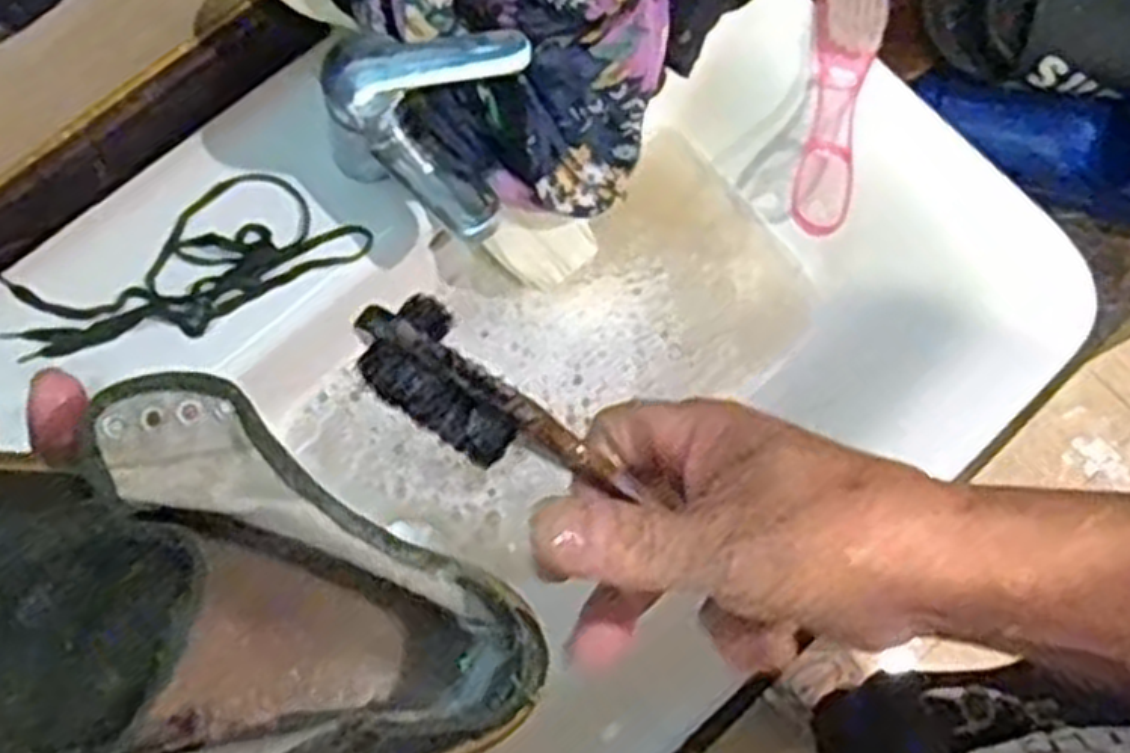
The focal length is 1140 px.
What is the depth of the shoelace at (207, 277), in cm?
67.9
